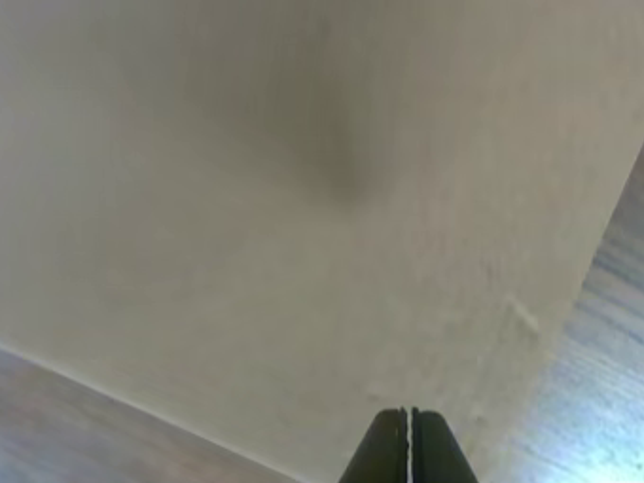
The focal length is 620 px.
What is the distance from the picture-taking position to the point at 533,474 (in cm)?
26.2

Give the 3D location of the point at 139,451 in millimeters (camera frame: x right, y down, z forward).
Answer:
(-86, 101, 315)

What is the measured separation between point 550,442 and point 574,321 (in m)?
0.057

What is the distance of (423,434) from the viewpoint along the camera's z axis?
8.2 cm

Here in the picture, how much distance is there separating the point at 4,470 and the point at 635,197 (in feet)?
1.082

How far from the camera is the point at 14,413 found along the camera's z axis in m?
0.328

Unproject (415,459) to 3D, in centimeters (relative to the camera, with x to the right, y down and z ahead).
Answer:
(1.2, 2.7, 7.6)

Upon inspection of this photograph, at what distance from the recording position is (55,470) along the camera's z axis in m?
0.332

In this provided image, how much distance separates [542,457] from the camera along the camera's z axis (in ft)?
0.850

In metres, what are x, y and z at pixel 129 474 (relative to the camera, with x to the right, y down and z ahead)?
(-0.092, 0.113, 0.320)

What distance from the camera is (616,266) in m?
0.229

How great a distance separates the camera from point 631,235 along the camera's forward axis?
224 mm

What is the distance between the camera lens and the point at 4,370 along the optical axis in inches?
12.68

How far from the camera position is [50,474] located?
0.333 metres
